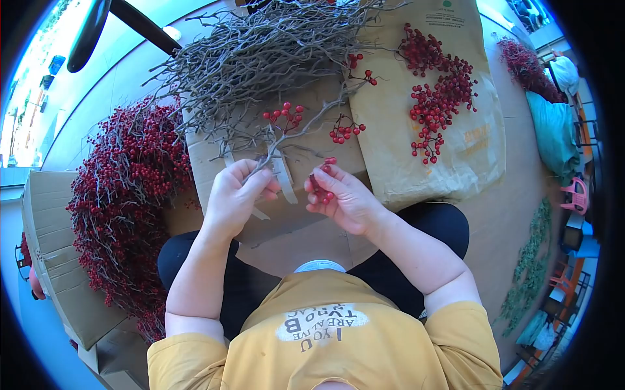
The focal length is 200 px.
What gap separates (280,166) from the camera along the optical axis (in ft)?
1.15

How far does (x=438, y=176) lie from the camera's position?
349mm

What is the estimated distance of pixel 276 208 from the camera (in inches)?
20.77

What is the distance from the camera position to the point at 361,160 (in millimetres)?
351

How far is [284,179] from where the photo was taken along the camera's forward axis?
0.35 metres

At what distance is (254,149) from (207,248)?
0.637ft

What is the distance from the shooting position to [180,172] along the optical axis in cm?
60.7

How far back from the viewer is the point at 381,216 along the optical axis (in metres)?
0.27

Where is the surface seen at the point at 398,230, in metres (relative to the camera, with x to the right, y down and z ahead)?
(0.152, 0.056, 0.276)

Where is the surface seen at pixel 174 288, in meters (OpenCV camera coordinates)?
(-0.204, 0.156, 0.255)

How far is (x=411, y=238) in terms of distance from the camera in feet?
0.89

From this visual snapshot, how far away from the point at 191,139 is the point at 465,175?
630 millimetres

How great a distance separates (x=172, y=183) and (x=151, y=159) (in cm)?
12.7

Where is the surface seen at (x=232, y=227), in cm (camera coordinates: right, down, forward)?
(-8.6, 4.3, 24.5)

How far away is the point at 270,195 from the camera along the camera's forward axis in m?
0.29

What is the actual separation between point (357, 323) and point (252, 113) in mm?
366

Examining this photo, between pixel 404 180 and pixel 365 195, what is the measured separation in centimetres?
12.7

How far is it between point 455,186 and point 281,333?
1.496 feet
